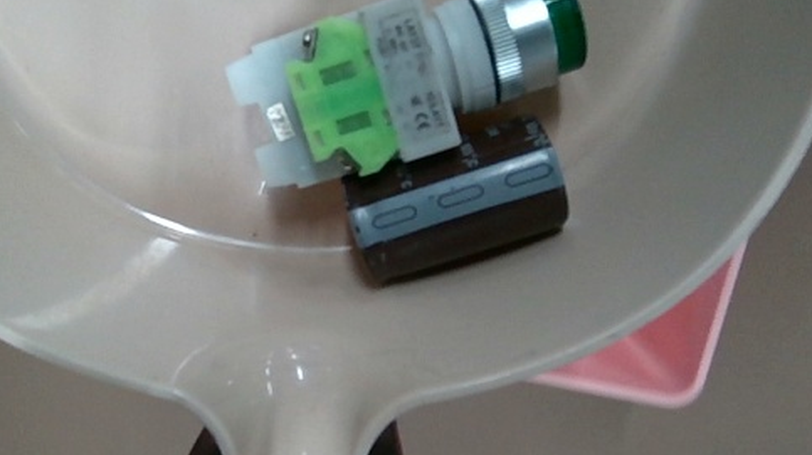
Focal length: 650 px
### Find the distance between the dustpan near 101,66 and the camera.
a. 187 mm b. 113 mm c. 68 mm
a.

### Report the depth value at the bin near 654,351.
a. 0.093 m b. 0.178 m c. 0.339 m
c.

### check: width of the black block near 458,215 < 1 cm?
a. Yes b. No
b.

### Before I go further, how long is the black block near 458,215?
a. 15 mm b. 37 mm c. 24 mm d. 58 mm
d.

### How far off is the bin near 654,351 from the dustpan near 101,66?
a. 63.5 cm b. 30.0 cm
b.

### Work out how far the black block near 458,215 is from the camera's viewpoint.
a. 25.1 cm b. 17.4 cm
b.

